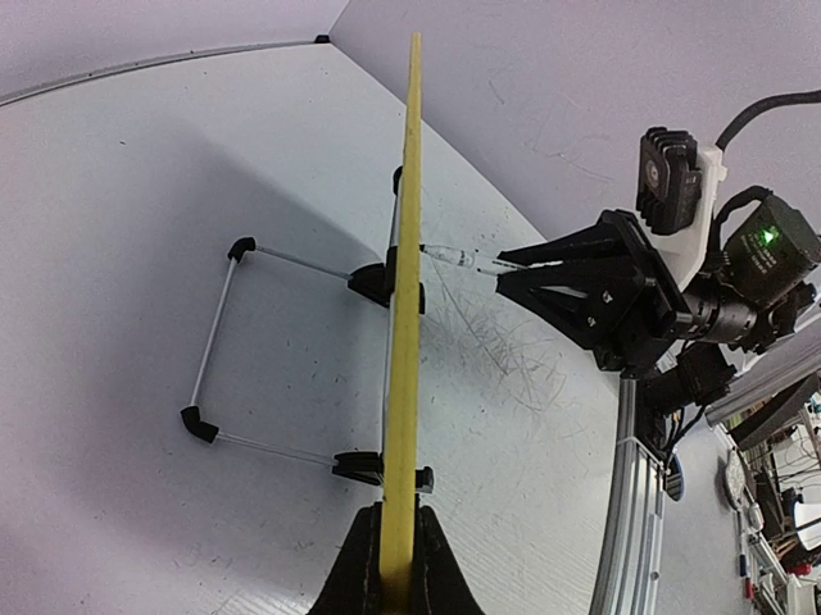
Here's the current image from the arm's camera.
Question: Which way, up or down in the wrist camera picture, should the jaws move so they point straight at the yellow strip? Answer in a sentence.
Answer: That's a move up.

Question: What's the distance from my viewpoint to the yellow strip? Tell me briefly.
Answer: Depth: 0.087 meters.

